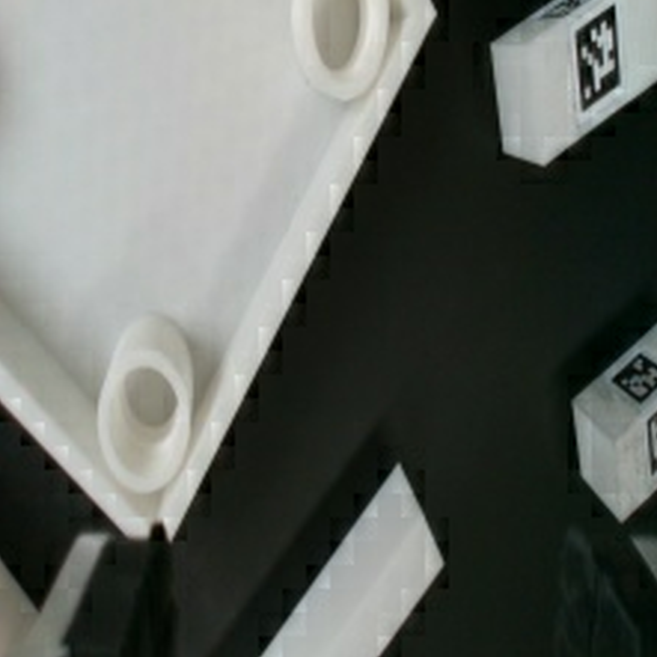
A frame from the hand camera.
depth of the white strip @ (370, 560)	22.0 centimetres.
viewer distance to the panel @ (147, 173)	18.9 centimetres.
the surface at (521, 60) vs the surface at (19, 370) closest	The surface at (19, 370).
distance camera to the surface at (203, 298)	20.2 centimetres.
